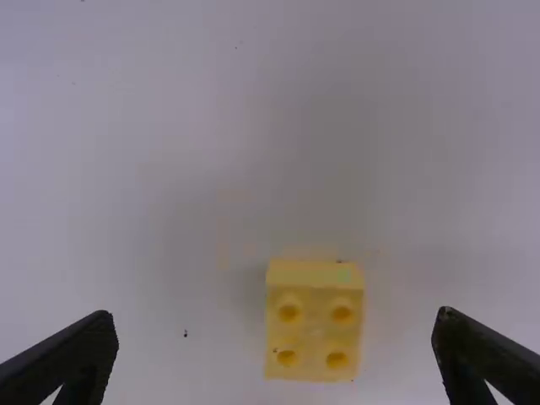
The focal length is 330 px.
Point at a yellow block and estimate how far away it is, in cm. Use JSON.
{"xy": [314, 297], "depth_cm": 9.9}
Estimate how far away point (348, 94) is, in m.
0.104
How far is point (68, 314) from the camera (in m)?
0.132
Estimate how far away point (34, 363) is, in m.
0.065
